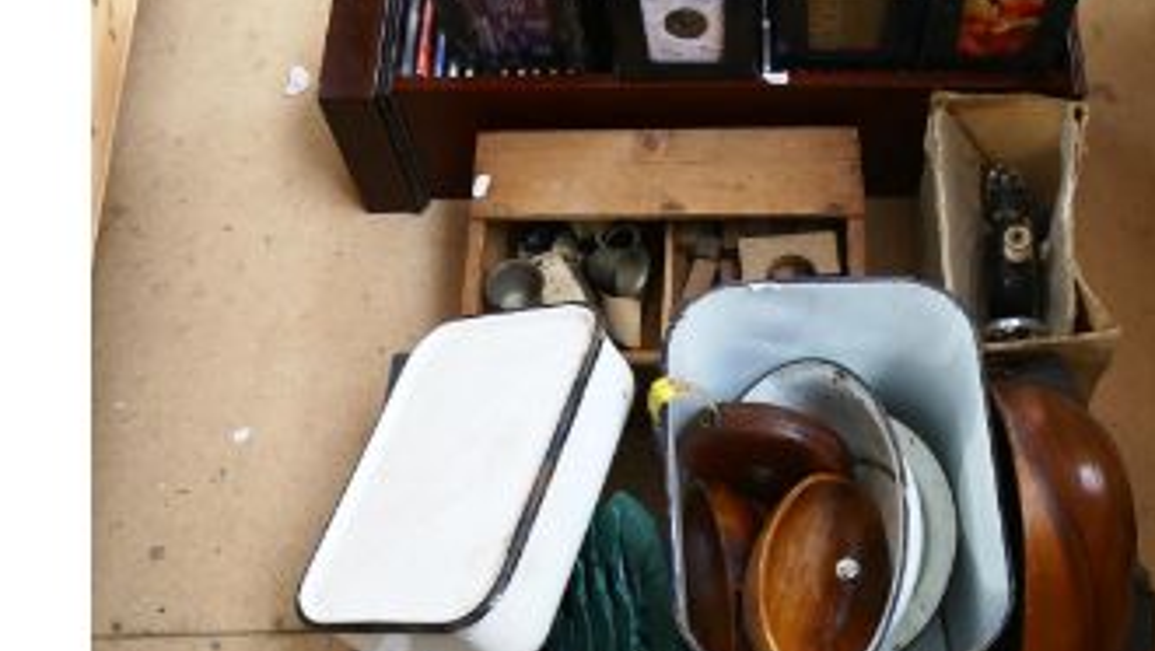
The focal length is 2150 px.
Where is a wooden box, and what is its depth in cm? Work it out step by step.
Location: (663, 194)
Opposite edges: (470, 208), (859, 183)
Size in pixels = √((859 - 470)² + (208 - 183)²) = 390 px
Physical size ≈ 36.7 cm
Depth = focal length × physical size / size in pixels = 2150 × 36.7 / 390 = 202.3 cm
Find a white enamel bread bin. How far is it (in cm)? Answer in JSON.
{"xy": [922, 400], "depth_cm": 182.4}
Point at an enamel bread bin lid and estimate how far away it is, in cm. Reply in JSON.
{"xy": [474, 491], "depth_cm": 168.5}
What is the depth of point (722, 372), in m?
1.83
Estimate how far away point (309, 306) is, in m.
2.15
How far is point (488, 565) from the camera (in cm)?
164.1
